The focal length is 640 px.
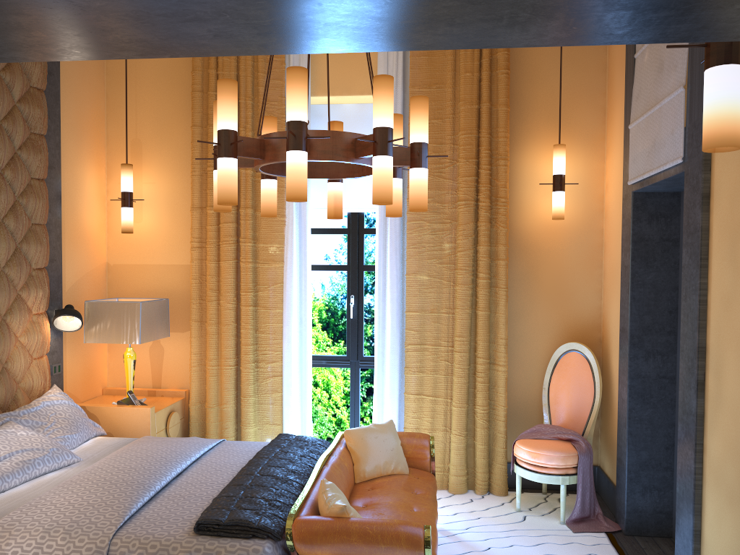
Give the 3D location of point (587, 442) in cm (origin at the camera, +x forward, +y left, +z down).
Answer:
(433, -147, 103)

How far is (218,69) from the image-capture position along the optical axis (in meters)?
4.85

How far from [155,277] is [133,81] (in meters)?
1.58

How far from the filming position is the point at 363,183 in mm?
5178

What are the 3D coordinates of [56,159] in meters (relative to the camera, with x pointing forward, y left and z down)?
(4.42, 2.16, -0.91)

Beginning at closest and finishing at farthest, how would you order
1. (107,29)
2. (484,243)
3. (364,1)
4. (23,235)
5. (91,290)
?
(364,1), (107,29), (23,235), (484,243), (91,290)

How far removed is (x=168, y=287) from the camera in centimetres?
516

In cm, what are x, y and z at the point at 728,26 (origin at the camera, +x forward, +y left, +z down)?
(112, -63, -46)

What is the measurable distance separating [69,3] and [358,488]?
3174mm

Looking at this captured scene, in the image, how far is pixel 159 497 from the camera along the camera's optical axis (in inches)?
124

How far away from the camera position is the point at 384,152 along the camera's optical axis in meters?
2.67

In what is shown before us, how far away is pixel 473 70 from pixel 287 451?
9.68 ft

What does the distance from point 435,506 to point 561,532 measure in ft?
3.45

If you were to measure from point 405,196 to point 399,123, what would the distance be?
5.07 feet

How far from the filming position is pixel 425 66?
15.5 feet

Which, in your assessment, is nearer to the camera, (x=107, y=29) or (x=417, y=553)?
(x=107, y=29)

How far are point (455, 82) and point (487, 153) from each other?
0.58 meters

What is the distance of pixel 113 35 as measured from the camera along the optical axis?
3.88 feet

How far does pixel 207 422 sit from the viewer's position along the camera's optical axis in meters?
4.94

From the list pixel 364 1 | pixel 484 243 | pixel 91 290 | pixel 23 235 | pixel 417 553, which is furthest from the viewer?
pixel 91 290

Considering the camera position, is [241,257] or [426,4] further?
[241,257]

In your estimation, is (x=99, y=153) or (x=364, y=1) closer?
(x=364, y=1)

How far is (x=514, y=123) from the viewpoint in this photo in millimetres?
4816
